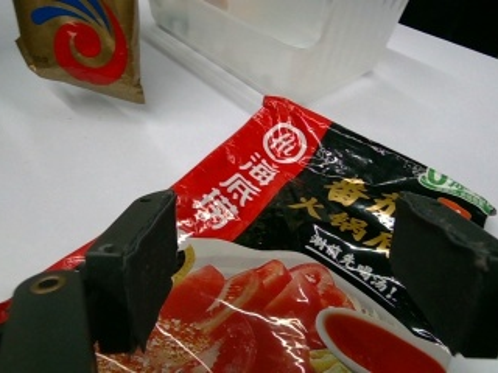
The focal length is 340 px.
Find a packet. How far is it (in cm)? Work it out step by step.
Location: (78, 41)
Opposite edges: (21, 51), (137, 51)
Size in pixels = 137 - 21 = 116 px
Real size ~ 7.7 cm
Depth = focal length * real size / size in pixels = 340 * 7.7 / 116 = 22.6 cm
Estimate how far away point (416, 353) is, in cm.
11.9
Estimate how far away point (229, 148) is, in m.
0.190
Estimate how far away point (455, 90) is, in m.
0.316
